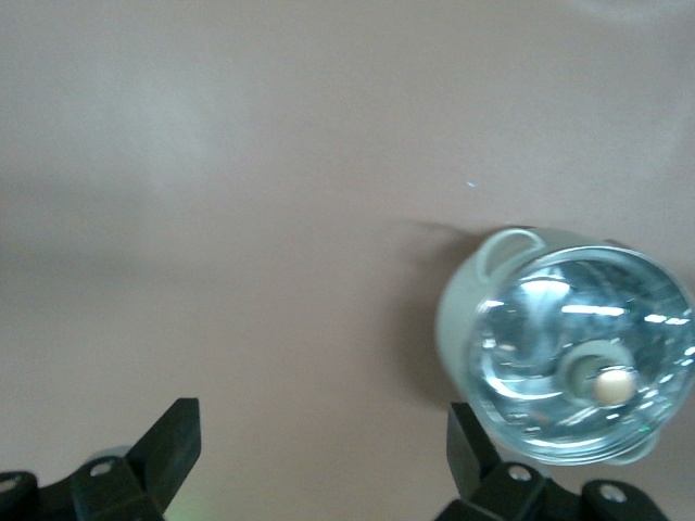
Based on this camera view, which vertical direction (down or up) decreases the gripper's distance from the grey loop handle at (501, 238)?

up

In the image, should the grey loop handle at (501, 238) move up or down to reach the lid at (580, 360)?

down

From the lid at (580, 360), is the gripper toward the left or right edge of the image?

left

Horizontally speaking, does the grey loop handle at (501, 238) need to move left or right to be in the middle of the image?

left

